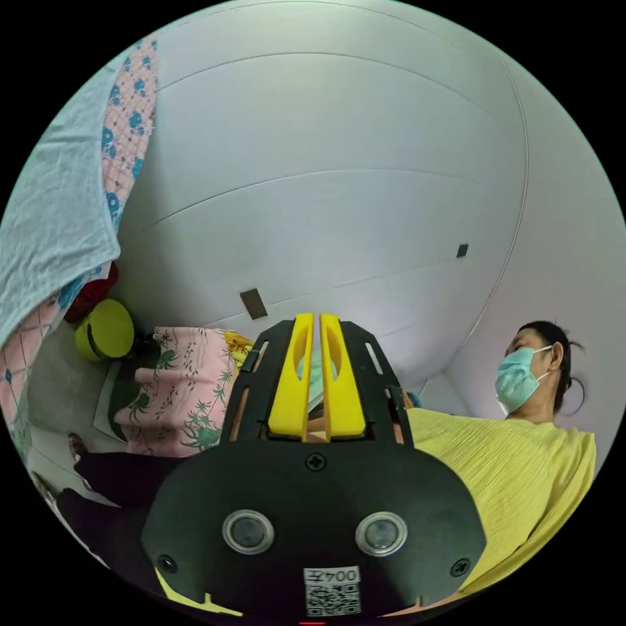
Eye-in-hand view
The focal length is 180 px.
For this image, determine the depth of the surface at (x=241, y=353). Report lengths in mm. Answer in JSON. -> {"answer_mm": 1236}
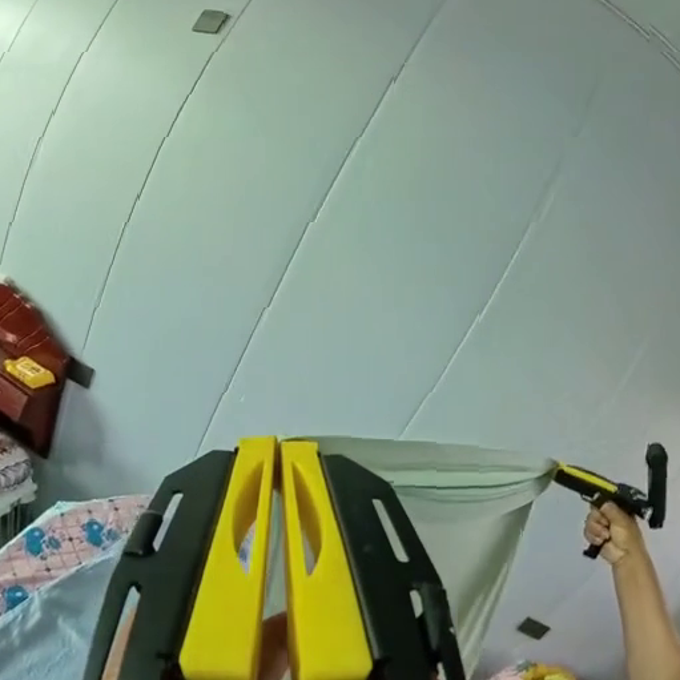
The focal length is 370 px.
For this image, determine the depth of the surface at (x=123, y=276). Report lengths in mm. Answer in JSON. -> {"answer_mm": 1766}
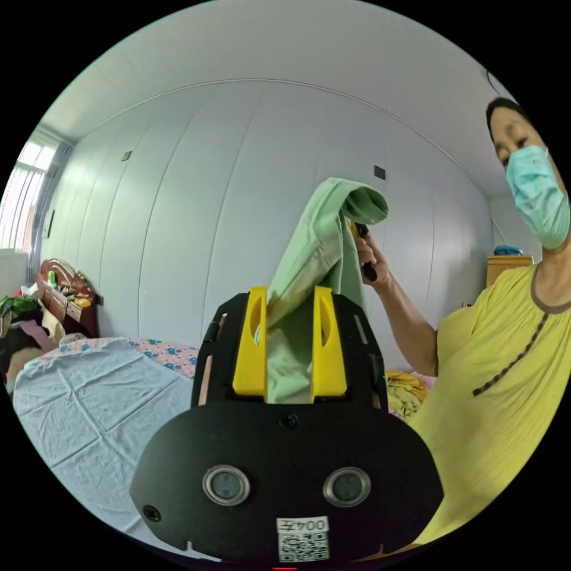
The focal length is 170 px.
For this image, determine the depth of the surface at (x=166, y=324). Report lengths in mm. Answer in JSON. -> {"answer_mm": 1299}
